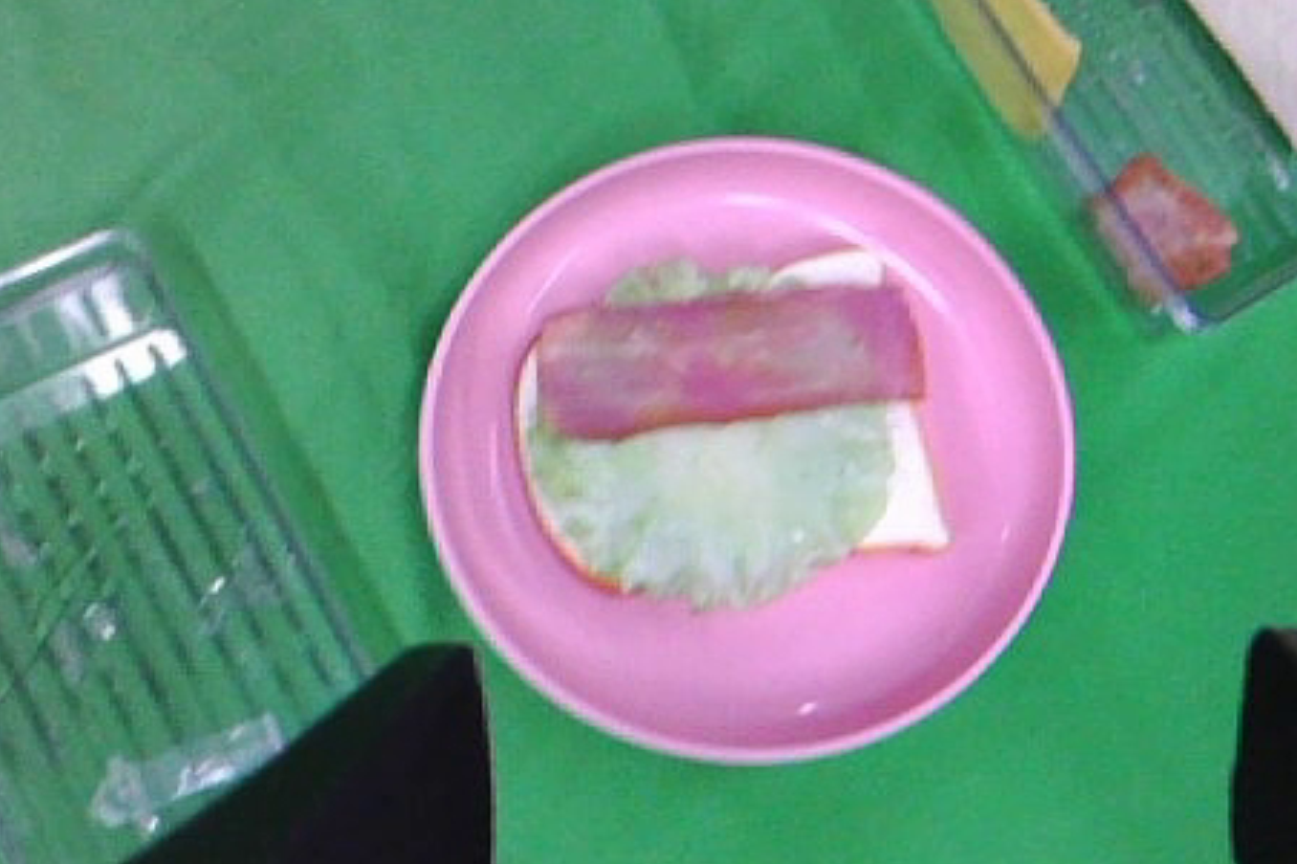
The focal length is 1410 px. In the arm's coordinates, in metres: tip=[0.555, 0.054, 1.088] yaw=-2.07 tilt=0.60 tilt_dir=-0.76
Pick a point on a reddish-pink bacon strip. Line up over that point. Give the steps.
Reddish-pink bacon strip: pixel (624, 368)
Where the gripper would land: (643, 687)
Gap right in the picture ~ -0.012 m
Gap up in the picture ~ 0.099 m
Picture right, in the arm's axes = (cos(yaw), sin(yaw)) = (cos(-2.07), sin(-2.07)) = (-0.479, -0.878)
Picture up, in the arm's axes = (-sin(yaw), cos(yaw)) = (0.878, -0.479)
Move = gap right * picture right + gap up * picture up = -0.012 * (-0.479, -0.878) + 0.099 * (0.878, -0.479) = (0.093, -0.037) m
Target = tip + move = (0.555, 0.054) + (0.093, -0.037) = (0.648, 0.017) m
Distance to move = sqrt(0.093**2 + (-0.037)**2) = 0.100 m
Lined up already (within 0.02 m)? 0.100 >= 0.02, so no
